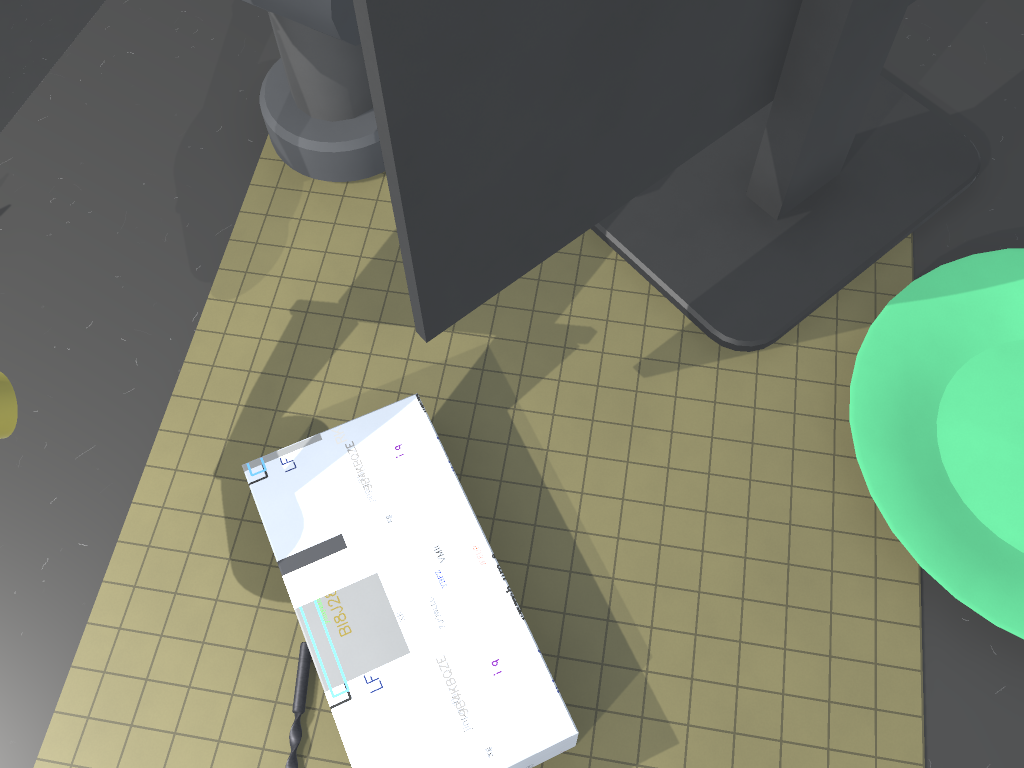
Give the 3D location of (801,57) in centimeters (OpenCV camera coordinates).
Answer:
(14.3, -16.1, 49.9)

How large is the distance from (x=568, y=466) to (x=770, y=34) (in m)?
0.235

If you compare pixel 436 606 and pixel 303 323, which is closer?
pixel 436 606

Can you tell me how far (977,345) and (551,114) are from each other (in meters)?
0.297

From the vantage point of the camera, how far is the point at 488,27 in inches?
13.48

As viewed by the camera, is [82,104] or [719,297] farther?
[82,104]

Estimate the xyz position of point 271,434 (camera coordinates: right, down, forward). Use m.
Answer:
(-0.129, 0.027, 0.544)

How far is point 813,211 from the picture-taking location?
1.957 feet

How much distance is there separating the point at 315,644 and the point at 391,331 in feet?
0.627

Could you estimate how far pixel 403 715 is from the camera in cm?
43.7

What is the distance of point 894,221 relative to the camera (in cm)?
59.2

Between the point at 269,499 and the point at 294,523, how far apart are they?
0.059ft

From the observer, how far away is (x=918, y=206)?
0.597 metres

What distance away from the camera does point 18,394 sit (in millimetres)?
559

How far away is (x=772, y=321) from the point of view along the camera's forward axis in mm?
561

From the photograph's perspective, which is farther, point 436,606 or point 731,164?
point 731,164

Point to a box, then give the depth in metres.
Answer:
[405, 600], 0.461 metres

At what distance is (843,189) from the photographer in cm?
60.4
